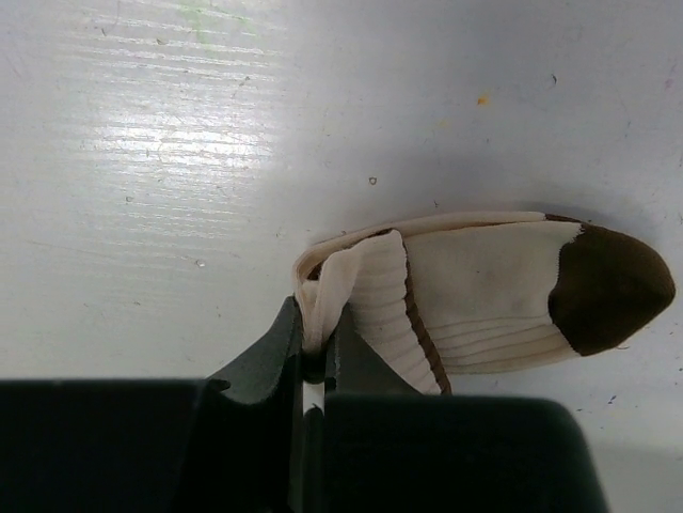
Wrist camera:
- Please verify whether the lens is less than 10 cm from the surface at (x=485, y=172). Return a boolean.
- false
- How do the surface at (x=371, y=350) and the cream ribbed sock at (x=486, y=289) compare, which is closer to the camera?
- The surface at (x=371, y=350), by the look of it.
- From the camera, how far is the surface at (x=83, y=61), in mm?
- That's 127 mm.
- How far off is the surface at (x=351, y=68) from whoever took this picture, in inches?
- The surface at (x=351, y=68) sits about 5.0 in away.
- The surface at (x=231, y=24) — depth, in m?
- Maybe 0.121 m.
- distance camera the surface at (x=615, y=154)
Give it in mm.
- About 142 mm from the camera.
